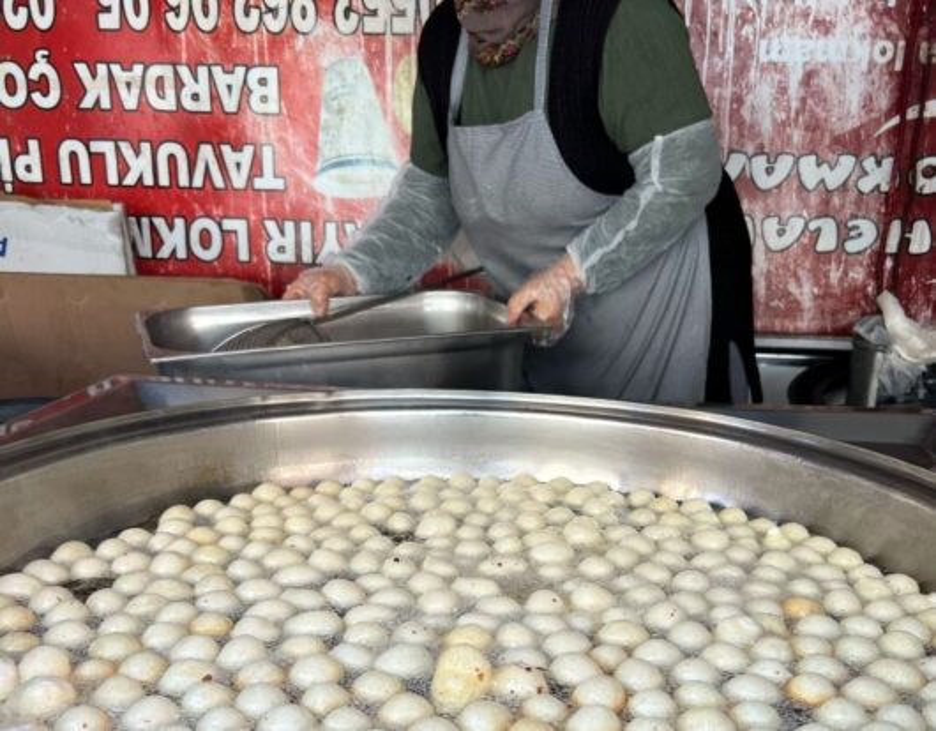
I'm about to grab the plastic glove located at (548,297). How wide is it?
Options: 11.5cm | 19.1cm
11.5cm

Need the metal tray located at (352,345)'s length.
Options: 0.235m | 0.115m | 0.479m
0.479m

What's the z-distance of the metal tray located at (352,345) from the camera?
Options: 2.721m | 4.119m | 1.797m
1.797m

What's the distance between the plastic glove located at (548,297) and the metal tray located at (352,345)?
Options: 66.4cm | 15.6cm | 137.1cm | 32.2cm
32.2cm

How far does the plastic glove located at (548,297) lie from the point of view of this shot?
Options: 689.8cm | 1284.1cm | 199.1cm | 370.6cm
199.1cm

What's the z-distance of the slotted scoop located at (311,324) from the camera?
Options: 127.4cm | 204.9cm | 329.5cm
204.9cm

